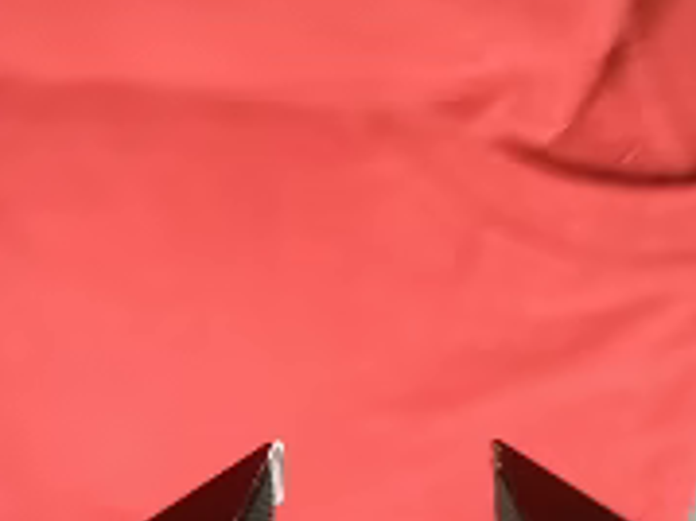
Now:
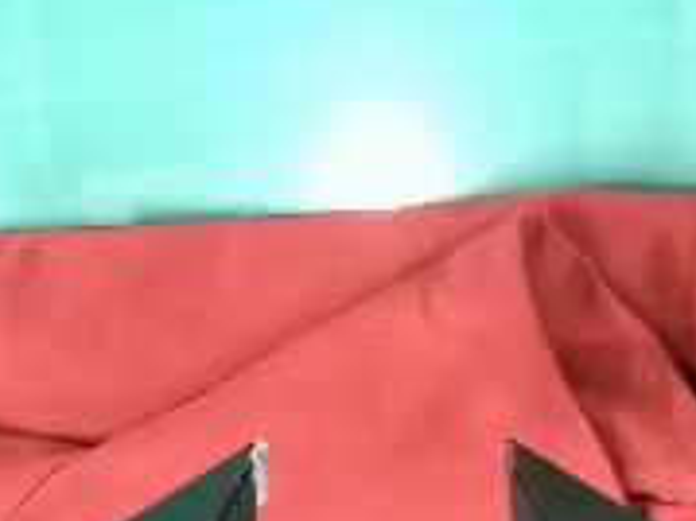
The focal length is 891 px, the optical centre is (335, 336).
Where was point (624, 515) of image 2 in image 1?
on the gripper
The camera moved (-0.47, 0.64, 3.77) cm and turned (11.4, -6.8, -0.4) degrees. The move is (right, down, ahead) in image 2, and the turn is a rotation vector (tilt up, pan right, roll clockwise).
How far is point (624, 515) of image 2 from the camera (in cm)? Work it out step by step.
Match in image 1: it moves with the camera, so can't triangulate
Estimated depth ≈ 13.3 cm
